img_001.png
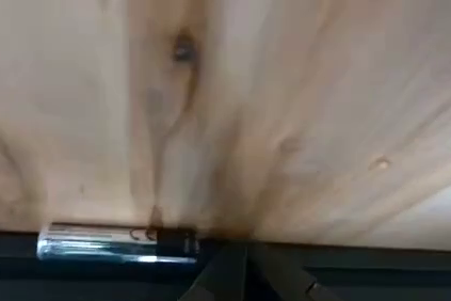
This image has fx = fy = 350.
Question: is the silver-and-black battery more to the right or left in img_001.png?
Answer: left

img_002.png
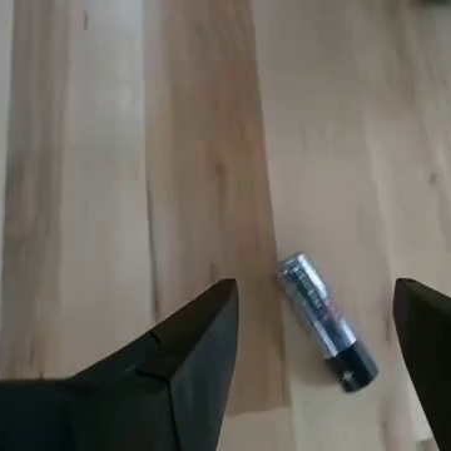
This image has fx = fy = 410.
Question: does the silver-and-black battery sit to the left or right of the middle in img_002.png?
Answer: right

